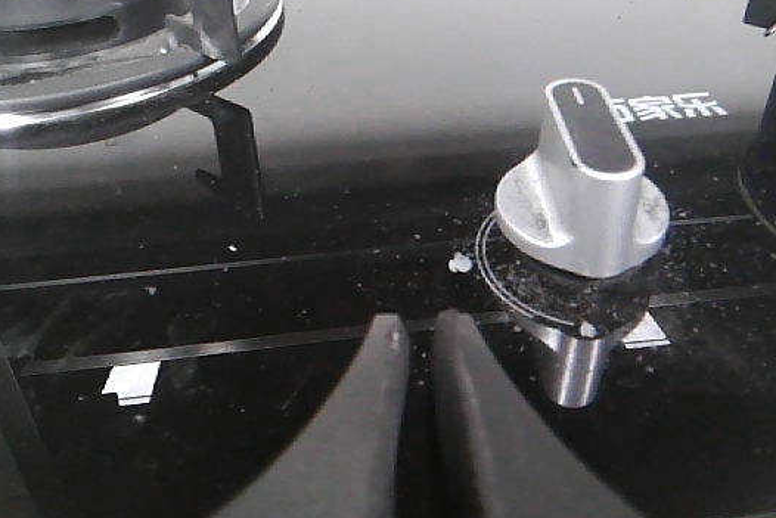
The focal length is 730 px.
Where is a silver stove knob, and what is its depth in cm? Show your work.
Position in the image: (580, 208)
Edges: (554, 266), (623, 125)
Span in pixels = √((623 - 554)² + (266 - 125)²) = 157 px
True span ≈ 3.6 cm
Depth = focal length × true span / span in pixels = 730 × 3.6 / 157 = 16.7 cm
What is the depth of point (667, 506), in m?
0.14
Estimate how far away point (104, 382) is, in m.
0.17
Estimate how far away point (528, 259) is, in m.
0.18
